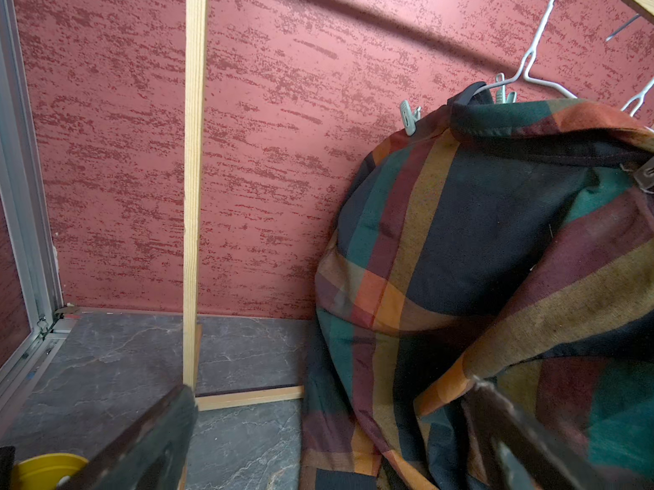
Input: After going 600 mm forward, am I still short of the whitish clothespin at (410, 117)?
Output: Nope.
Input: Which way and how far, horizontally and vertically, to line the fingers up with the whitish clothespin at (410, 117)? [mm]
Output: Needs 102 mm to the right and 49 mm up to point at the whitish clothespin at (410, 117).
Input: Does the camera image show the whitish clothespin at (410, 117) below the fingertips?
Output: Nope.
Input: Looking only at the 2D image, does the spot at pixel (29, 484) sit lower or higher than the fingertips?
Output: The spot at pixel (29, 484) is lower in the 2D image.
